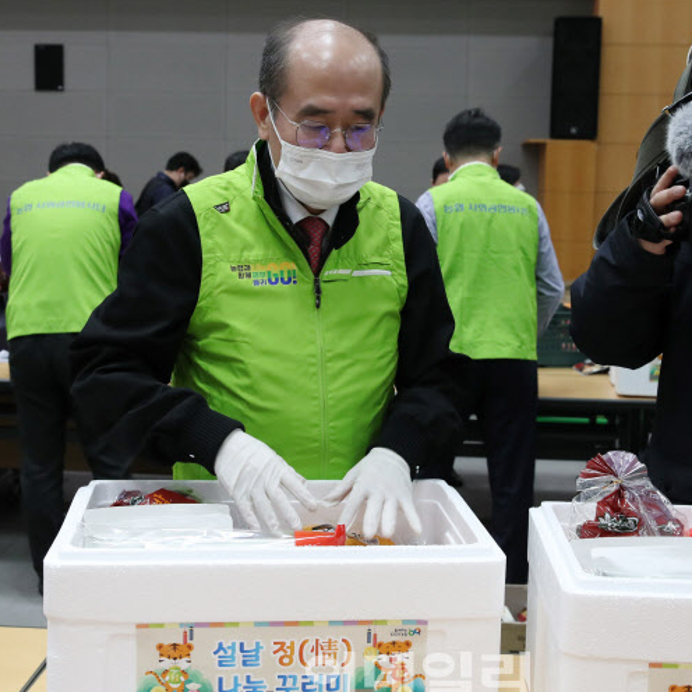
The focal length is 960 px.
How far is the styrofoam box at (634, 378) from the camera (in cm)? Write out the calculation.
Endpoints: (608, 374), (659, 374)
True size ≈ 18.9 cm
Apparent size = 659 − 608 = 51 px
Depth = focal length × true size ÷ apparent size = 960 × 18.9 ÷ 51 = 355.8 cm
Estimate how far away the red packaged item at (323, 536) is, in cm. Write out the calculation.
Endpoints: (294, 535), (346, 535)
True size ≈ 5.3 cm
Apparent size = 346 − 294 = 52 px
Depth = focal length × true size ÷ apparent size = 960 × 5.3 ÷ 52 = 97.8 cm
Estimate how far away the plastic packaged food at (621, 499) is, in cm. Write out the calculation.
Endpoints: (574, 525), (684, 525)
True size ≈ 12.0 cm
Apparent size = 684 − 574 = 110 px
Depth = focal length × true size ÷ apparent size = 960 × 12.0 ÷ 110 = 104.7 cm
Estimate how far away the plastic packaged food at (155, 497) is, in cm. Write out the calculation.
Endpoints: (110, 504), (199, 500)
True size ≈ 10.4 cm
Apparent size = √((199 − 110)² + (504 − 500)²) = 89 px
Depth = focal length × true size ÷ apparent size = 960 × 10.4 ÷ 89 = 112.2 cm
